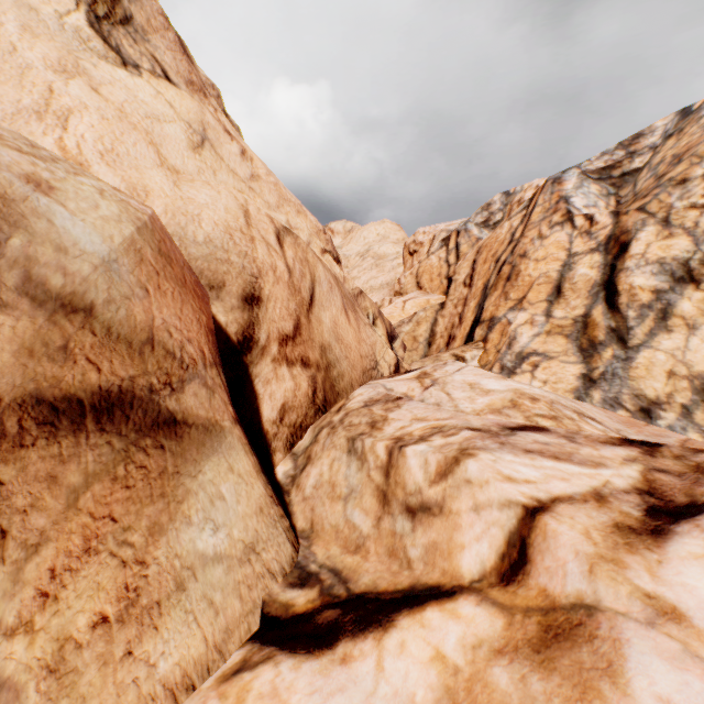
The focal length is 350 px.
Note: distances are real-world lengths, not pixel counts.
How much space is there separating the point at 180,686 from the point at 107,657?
0.62 m

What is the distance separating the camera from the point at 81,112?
5.55 m

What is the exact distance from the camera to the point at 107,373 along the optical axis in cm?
323

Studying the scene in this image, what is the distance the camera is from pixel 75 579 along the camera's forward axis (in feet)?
8.32

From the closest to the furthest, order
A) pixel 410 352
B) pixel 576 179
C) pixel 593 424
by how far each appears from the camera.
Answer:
pixel 593 424 < pixel 576 179 < pixel 410 352

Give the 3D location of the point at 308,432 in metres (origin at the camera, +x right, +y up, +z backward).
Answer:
(-0.79, -1.48, -6.43)

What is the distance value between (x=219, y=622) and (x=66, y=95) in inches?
300

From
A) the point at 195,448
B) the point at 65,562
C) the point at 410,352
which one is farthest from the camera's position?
the point at 410,352

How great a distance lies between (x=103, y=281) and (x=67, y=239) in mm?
420

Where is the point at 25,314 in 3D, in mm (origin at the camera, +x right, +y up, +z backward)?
(-2593, 302, -2799)

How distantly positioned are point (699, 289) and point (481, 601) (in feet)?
39.9

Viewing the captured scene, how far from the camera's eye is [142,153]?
20.1 feet

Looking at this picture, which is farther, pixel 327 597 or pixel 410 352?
pixel 410 352

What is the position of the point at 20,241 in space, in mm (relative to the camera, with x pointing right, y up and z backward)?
(-2692, 897, -2857)

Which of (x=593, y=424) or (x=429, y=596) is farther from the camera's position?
(x=593, y=424)

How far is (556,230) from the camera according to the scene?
14195 mm

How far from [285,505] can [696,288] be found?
12.5 metres

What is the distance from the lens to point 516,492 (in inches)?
111

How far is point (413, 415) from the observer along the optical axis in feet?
15.9

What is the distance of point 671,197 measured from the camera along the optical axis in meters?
10.9

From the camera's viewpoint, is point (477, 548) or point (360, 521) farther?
point (360, 521)

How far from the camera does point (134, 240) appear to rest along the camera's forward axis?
3484 mm

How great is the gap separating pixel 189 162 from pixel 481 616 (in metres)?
8.48
